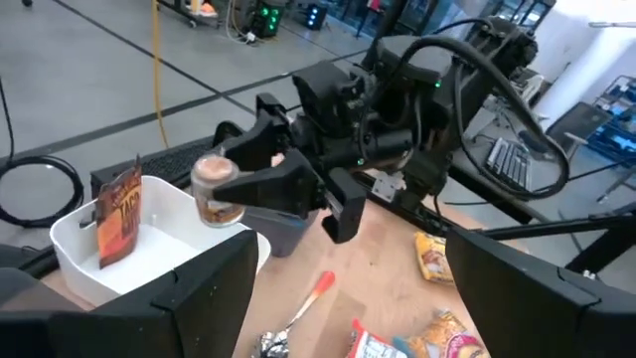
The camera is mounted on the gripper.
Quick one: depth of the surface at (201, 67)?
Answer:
3.072 m
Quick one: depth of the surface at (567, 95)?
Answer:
4.492 m
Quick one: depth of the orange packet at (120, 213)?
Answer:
0.346 m
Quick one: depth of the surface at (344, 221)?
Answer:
0.243 m
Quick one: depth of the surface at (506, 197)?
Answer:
0.899 m
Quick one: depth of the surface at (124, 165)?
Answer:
0.902 m
